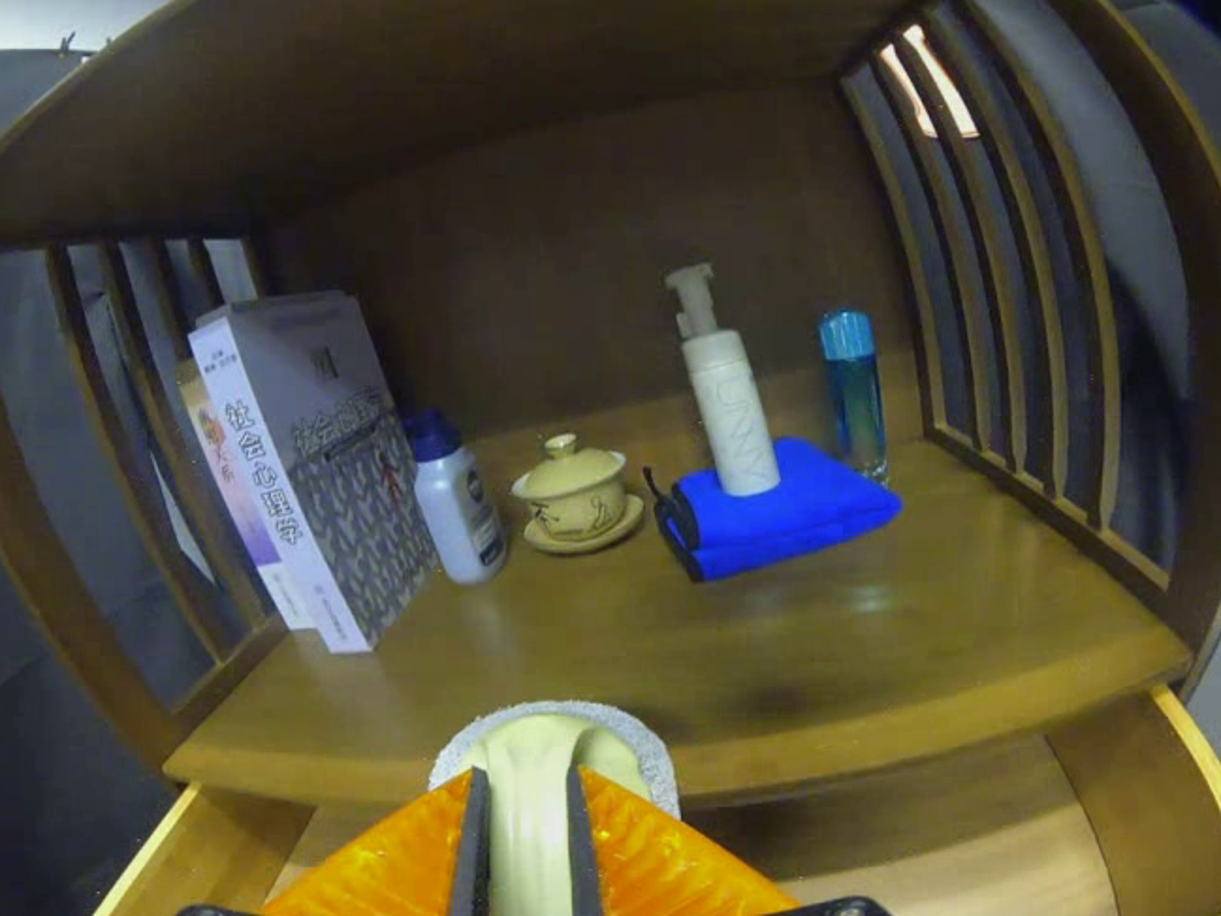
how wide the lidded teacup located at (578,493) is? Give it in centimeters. 7.4
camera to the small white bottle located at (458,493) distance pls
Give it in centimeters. 40.3
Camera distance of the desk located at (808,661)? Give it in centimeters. 25.2
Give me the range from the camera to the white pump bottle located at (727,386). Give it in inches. 15.4
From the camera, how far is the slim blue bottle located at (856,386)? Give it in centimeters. 35.8
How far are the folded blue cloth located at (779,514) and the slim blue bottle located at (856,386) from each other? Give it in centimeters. 11.7
